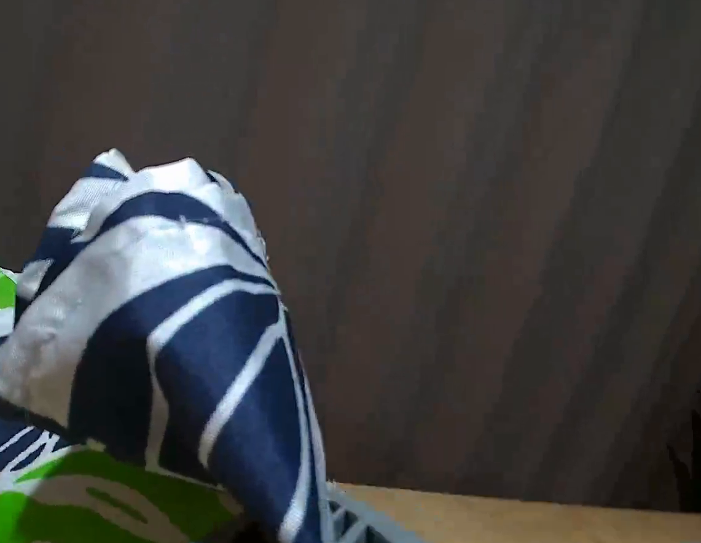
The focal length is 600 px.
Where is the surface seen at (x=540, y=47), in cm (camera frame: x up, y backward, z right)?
(35.9, -96.3, 30.3)

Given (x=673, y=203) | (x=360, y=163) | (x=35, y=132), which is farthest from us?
(x=673, y=203)

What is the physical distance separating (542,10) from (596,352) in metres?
0.643

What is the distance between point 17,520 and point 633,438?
1.398 m

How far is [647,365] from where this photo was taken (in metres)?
1.232

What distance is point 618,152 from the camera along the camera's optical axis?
1060 mm

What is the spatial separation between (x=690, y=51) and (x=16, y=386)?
1.229m

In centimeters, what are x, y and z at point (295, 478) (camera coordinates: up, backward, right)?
(-3.2, -8.9, -0.8)

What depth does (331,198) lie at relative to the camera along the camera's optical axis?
94.4 cm

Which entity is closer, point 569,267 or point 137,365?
point 137,365

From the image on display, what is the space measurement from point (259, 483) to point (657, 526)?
0.639 metres

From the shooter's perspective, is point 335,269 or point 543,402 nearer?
point 335,269

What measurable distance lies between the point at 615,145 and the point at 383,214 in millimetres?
440

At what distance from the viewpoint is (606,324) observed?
1164 millimetres

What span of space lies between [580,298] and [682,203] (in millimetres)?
272

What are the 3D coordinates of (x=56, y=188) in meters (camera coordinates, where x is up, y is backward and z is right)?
(0.123, -0.827, -0.417)

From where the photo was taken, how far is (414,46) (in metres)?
0.912

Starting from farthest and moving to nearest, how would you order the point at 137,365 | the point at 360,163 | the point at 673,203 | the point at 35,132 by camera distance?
the point at 673,203 > the point at 360,163 > the point at 35,132 > the point at 137,365

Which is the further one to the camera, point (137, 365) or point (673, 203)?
point (673, 203)

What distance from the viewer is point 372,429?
1.086 meters

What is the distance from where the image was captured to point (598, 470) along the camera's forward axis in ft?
4.215

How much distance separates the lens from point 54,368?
0.321ft

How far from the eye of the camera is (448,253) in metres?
1.022
